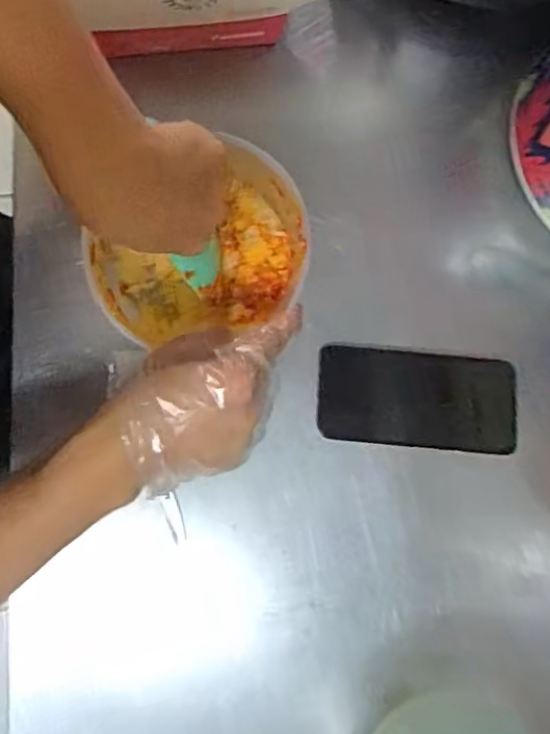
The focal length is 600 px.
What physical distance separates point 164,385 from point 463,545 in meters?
0.331

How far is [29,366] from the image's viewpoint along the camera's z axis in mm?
527

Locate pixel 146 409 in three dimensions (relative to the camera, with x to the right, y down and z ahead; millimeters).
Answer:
(-81, 19, 368)

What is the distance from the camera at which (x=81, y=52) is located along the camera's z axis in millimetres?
250

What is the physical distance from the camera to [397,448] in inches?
22.37

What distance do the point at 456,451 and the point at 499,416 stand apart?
0.157 ft

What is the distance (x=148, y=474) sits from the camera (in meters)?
0.382

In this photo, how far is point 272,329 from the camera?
0.410 meters

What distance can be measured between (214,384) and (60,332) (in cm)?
23.1

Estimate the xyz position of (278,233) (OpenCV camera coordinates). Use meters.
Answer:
(-0.002, -0.116, 0.486)

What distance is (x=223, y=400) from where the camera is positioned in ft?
1.222

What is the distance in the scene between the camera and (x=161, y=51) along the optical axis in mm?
515

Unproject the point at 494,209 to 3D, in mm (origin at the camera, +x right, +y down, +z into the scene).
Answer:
(222, -175, 646)

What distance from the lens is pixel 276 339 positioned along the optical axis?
40.3cm

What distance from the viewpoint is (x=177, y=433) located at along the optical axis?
1.228 feet
